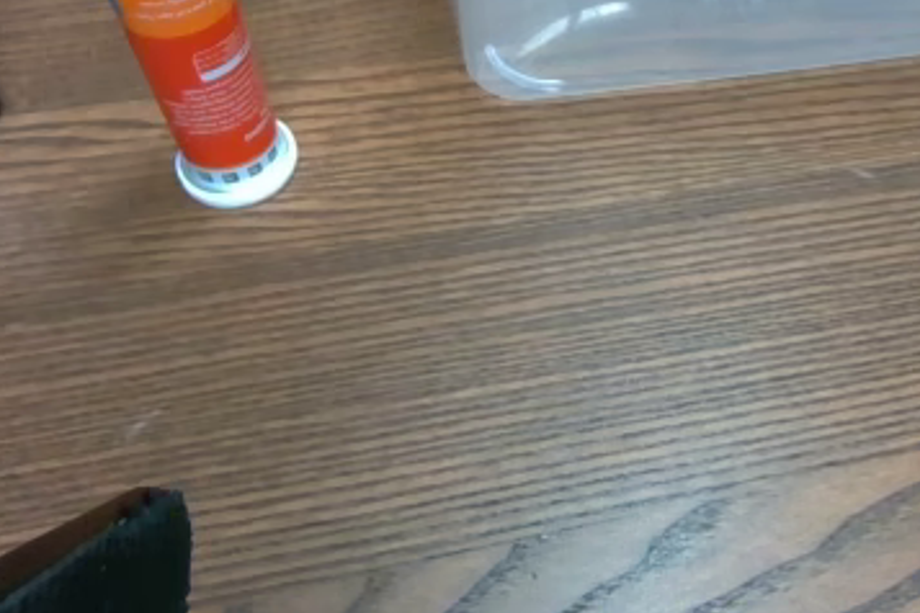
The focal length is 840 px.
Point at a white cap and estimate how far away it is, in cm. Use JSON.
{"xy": [240, 186], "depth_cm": 23.8}
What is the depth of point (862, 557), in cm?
19.4
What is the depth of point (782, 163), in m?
0.26
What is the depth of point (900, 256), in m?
0.24
